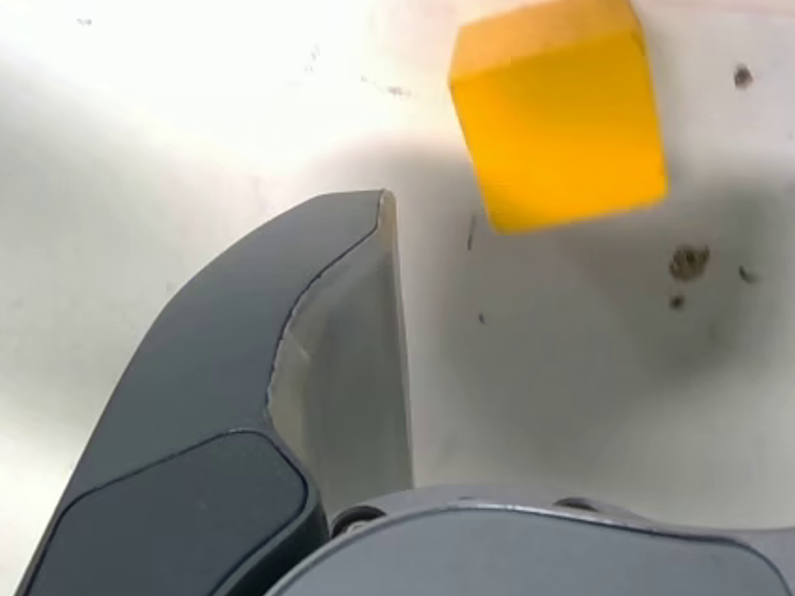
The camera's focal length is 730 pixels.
(1) What's the grasp width for the yellow cube, in cm? A rough figure will do.
Solution: 4
